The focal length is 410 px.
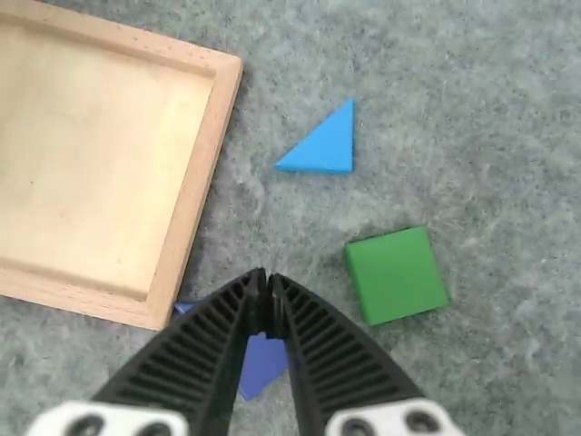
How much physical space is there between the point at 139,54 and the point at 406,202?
13.9 centimetres

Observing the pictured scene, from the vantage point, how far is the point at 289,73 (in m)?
0.193

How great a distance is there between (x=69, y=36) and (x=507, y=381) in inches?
9.71

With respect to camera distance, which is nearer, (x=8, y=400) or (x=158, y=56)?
(x=8, y=400)

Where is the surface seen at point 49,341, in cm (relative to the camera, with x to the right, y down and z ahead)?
(-10.0, 4.9, 16.4)

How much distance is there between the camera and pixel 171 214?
0.579 feet

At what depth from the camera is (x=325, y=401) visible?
0.080 meters

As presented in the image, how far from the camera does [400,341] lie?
0.579ft

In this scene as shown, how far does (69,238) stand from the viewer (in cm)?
17.2

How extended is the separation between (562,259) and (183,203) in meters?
0.172

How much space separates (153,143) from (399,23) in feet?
0.434

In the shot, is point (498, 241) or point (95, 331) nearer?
point (95, 331)

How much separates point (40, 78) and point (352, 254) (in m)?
0.158

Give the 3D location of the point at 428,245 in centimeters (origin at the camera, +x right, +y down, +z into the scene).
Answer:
(5.6, 1.2, 17.7)

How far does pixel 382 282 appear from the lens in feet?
0.566

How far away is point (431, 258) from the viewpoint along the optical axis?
0.176 metres

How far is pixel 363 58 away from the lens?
0.650ft

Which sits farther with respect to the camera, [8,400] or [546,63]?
[546,63]

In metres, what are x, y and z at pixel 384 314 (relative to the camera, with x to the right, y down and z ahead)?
(0.036, 0.040, 0.170)

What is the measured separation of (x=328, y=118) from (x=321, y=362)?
120 mm

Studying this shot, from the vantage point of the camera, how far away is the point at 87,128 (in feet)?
0.589
